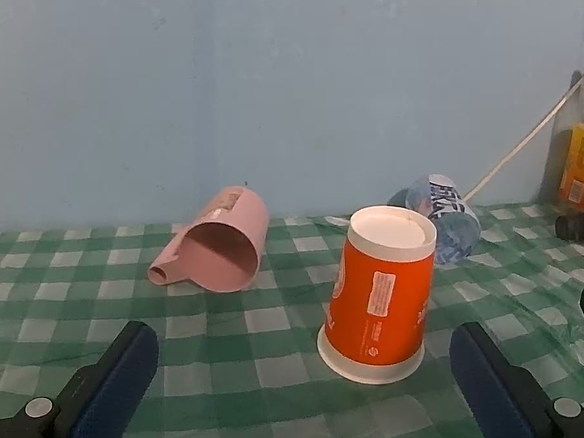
More than 10 cm wide: is that true of the orange paper cup? Answer yes or no.

No

Depth estimate for the green checked tablecloth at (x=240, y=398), please. [cm] Number only.

25.2

Say how far the pink mug at (x=218, y=250) is from the green checked tablecloth. [cm] Number only.

17.0

